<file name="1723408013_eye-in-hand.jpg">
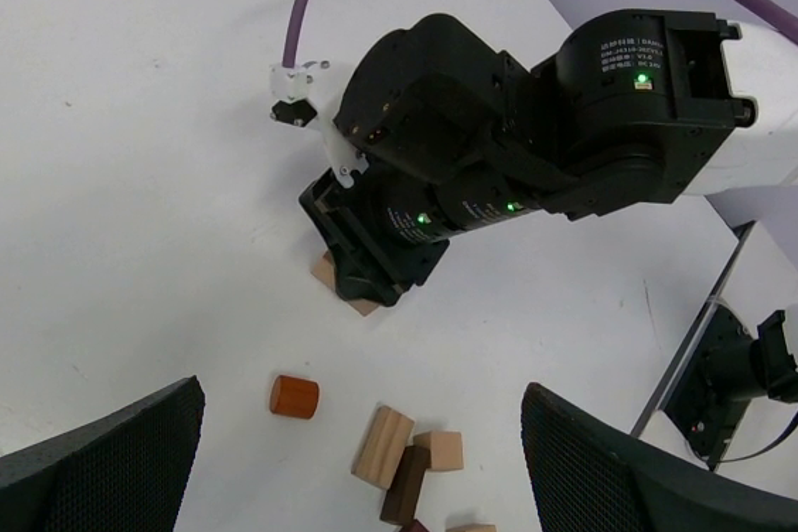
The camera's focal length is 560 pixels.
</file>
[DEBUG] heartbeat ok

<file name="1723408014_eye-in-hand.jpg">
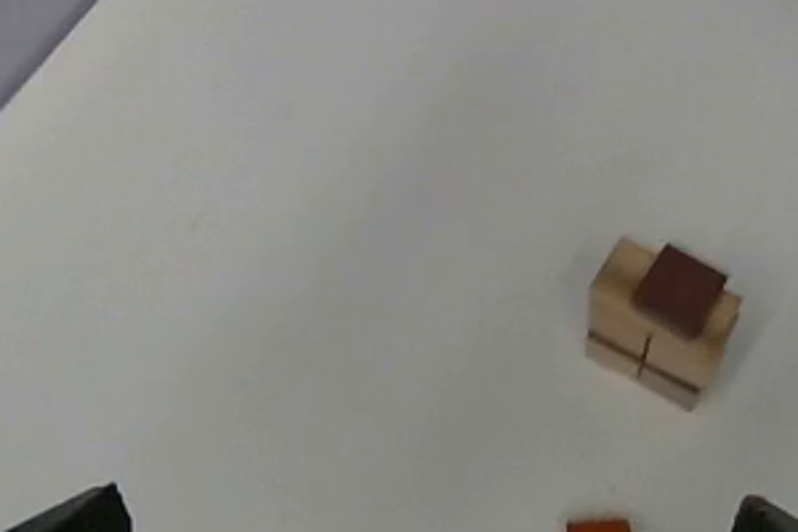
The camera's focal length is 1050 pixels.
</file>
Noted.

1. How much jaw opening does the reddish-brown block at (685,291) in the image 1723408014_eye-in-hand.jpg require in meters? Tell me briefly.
roughly 0.031 metres
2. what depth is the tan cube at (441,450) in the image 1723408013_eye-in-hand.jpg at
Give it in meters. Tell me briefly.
About 0.441 metres from the camera.
